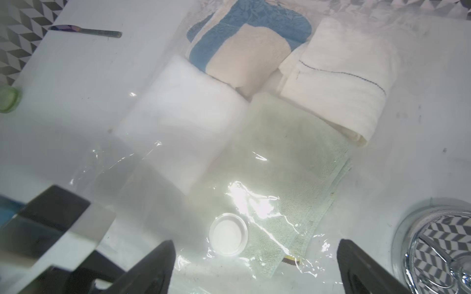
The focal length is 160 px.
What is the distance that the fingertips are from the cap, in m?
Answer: 0.146 metres
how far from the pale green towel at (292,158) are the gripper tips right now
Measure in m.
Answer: 0.163 metres
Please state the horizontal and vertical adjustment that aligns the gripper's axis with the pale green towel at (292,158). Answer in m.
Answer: right by 0.069 metres, down by 0.028 metres
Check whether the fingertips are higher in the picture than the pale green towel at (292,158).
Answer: no
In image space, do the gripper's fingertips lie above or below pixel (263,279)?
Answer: above
